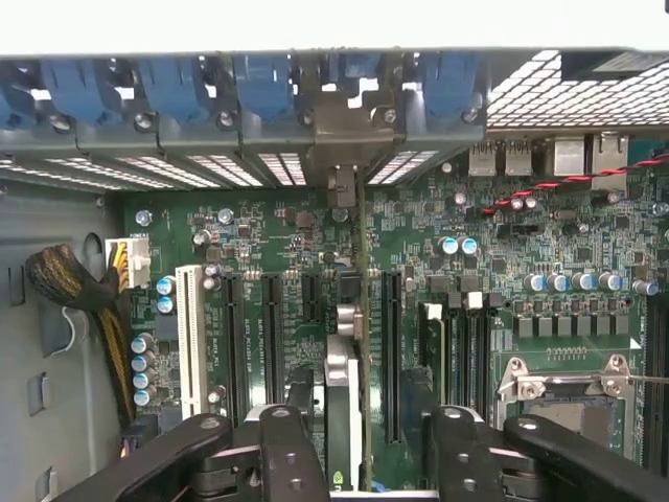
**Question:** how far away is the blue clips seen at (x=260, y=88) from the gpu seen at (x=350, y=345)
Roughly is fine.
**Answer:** 0.10 m

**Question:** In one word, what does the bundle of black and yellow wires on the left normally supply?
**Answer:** Power

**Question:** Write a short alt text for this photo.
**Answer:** A black robot gripper reaches into an open computer case with a green motherboard.

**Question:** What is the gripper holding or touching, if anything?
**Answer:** The jaws are on either side of an upright expansion card, but it isn't clear whether they're touching it.

